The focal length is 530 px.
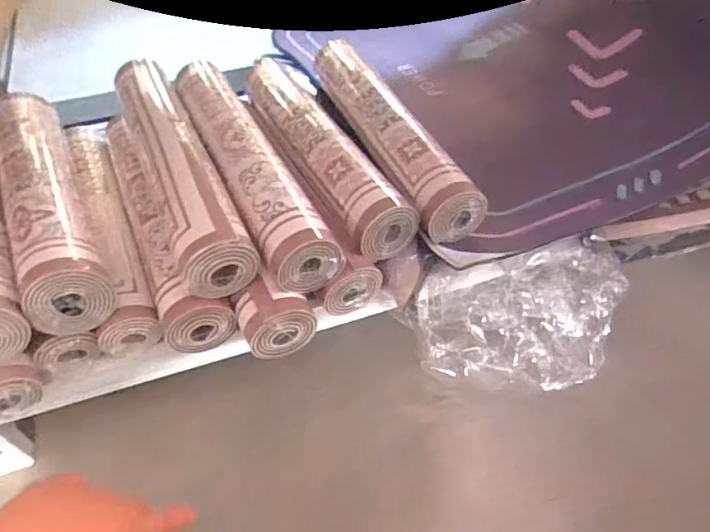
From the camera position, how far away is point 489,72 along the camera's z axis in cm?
100.7

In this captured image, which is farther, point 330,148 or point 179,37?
point 179,37

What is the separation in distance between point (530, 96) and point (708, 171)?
331 mm

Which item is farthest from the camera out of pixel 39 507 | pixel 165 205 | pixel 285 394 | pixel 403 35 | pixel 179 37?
pixel 179 37

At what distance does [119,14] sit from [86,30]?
165mm

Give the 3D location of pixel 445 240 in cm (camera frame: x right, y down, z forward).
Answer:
(12.8, -3.7, 75.5)

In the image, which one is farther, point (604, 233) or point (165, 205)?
point (604, 233)

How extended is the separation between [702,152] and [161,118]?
875mm

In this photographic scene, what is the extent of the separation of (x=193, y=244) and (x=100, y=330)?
0.599 ft

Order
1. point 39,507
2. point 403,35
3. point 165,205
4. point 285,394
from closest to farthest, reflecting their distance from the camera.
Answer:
point 39,507, point 165,205, point 285,394, point 403,35

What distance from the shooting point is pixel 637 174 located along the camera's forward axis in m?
0.853

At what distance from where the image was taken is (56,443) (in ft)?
2.799

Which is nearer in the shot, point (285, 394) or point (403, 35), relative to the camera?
point (285, 394)

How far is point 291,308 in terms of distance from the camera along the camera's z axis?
2.238 ft

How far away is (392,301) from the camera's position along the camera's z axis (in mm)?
783

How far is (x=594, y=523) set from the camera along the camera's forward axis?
0.779 metres

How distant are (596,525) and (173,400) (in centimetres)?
68.1

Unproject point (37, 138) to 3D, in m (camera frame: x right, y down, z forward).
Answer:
(-0.498, -0.200, 0.834)

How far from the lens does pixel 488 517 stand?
78.4 centimetres

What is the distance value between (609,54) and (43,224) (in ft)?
3.342

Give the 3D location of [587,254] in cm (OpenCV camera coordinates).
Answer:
(35.5, -1.8, 81.1)

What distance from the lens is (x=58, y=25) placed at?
144.6 centimetres

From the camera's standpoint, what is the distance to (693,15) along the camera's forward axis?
1.030 m
